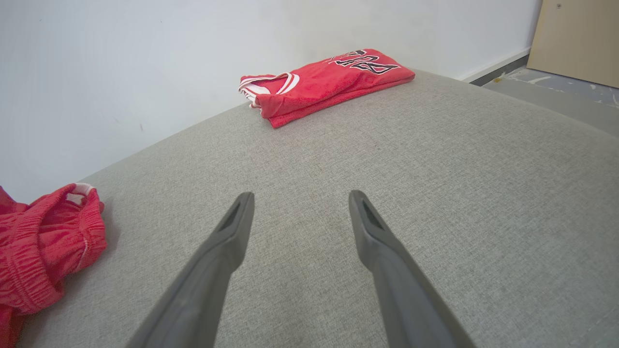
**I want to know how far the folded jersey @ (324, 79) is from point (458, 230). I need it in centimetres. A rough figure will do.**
about 24 centimetres

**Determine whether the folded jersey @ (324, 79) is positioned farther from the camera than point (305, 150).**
yep

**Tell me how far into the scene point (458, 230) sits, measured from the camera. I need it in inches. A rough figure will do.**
about 6 inches

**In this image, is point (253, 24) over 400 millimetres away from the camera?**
yep

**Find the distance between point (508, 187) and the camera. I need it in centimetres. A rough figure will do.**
about 16 centimetres

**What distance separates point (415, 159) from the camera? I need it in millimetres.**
about 201 millimetres

